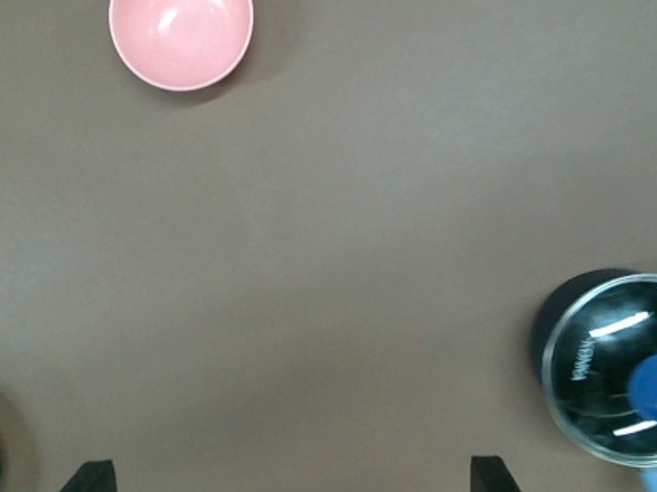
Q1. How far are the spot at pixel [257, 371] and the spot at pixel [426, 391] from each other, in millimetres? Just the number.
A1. 178

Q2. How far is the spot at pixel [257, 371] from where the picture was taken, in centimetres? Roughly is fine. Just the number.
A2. 64

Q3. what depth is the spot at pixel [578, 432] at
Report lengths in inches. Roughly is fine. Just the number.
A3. 20

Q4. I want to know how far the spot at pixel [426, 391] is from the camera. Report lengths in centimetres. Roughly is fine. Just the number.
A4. 62

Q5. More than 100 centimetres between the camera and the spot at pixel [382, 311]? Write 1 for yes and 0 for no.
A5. 0

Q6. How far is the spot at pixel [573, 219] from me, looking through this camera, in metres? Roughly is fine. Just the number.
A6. 0.59

